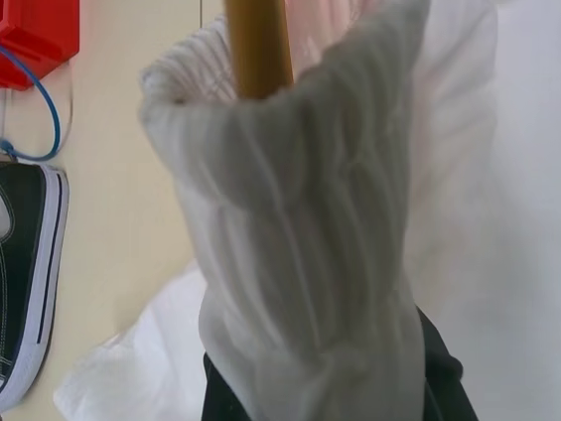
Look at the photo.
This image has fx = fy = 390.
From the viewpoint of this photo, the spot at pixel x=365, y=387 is 7 cm away.
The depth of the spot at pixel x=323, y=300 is 7 cm.
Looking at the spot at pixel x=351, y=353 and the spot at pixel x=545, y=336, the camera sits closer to the spot at pixel x=351, y=353.
